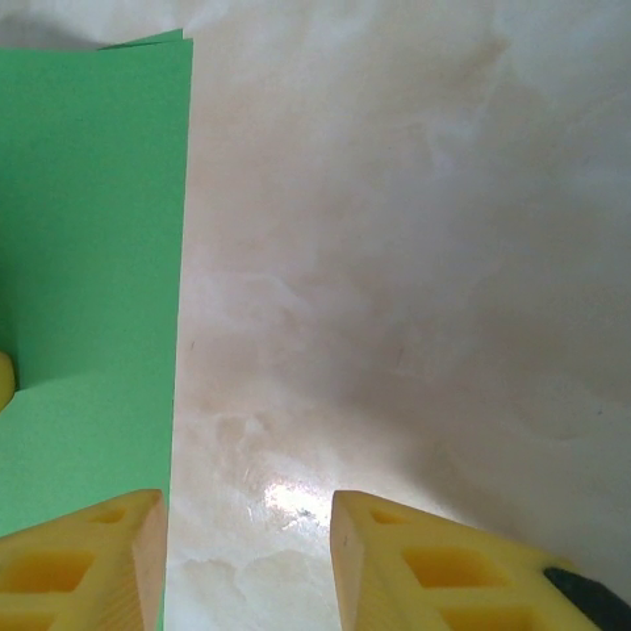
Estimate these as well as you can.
Which way should the end effector shift to line up with the green paper sheet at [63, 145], left or right? Answer: Left.
What's the end-effector-frame vertical offset between the gripper's line and the green paper sheet? [centimeters] Answer: 5.3 centimeters up.
Robot, how far forward along the gripper's axis is the green paper sheet from your fingertips? [centimeters] Answer: 8.9 centimeters.
